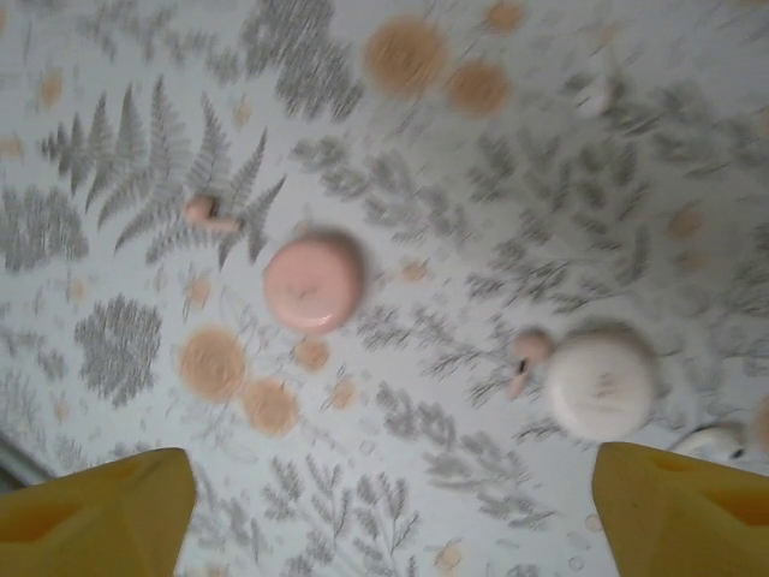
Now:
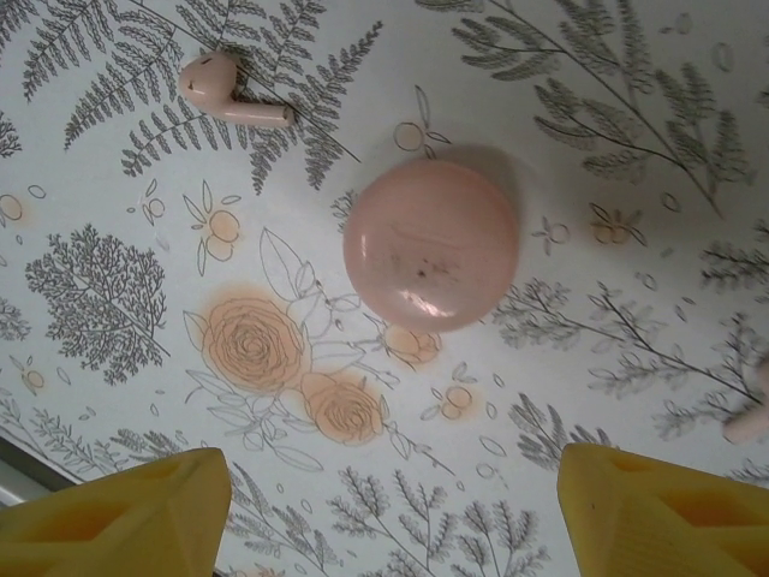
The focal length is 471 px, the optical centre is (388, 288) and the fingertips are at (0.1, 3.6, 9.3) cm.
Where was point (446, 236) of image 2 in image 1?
[314, 272]
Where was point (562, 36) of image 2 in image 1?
[374, 176]
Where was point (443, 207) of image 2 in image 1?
[313, 257]
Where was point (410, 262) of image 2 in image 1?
[296, 288]
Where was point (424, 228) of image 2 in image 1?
[303, 268]
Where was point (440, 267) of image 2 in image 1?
[312, 289]
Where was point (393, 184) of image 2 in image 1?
[289, 247]
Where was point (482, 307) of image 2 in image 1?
[338, 313]
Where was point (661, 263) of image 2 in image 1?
[444, 289]
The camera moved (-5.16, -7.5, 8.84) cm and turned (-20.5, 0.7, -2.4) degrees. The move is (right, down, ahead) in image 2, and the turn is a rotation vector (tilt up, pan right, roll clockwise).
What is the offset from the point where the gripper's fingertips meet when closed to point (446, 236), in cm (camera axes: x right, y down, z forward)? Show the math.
Match in image 1: (314, 272)
Lens distortion: small
Corrected for the turn = (314, 272) rotated by (20.5, -0.7, 2.4) degrees = (306, 90)
Disparity in y = 90 − 236 = -146 px
Pixels from centre = 90 − 288 = -198 px
Depth = (focal length × move down − pixels from centre × move ahead) / disparity = (471 × (-7.5) − (-198) × 8.84) / (-146) = (-3532.5 − (-1750.32)) / (-146) = -1782.18 / (-146) = 12.2 cm
Right of the camera = (x − centre x) × depth / focal length = (446 − 388) × 12.2 / 471 = 1.5 cm
Down from the camera = (y − centre y) × depth / focal length = (236 − 288) × 12.2 / 471 = -1.3 cm
From the fingertips = (right, down, depth) − fingertips = (1.5, -1.3, 12.2) − (0.1, 3.6, 9.3) = (1.4, -4.9, 2.9) cm
Between the fingers? no
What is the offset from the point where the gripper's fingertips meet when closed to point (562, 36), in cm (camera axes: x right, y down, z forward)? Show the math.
Match in image 1: (374, 176)
Lens distortion: small
Corrected for the turn = (374, 176) rotated by (20.5, -0.7, 2.4) degrees = (375, -29)
Disparity in x = 375 − 562 = -187 px
Pixels from centre = 375 − 388 = -13 px
Depth = (focal length × move right − pixels from centre × move ahead) / disparity = (471 × (-5.16) − (-13) × 8.84) / (-187) = (-2430.36 − (-114.92)) / (-187) = -2315.44 / (-187) = 12.4 cm
Right of the camera = (x − centre x) × depth / focal length = (562 − 388) × 12.4 / 471 = 4.6 cm
Down from the camera = (y − centre y) × depth / focal length = (36 − 288) × 12.4 / 471 = -6.6 cm
From the fingertips = (right, down, depth) − fingertips = (4.6, -6.6, 12.4) − (0.1, 3.6, 9.3) = (4.5, -10.2, 3.1) cm
Between the fingers? no
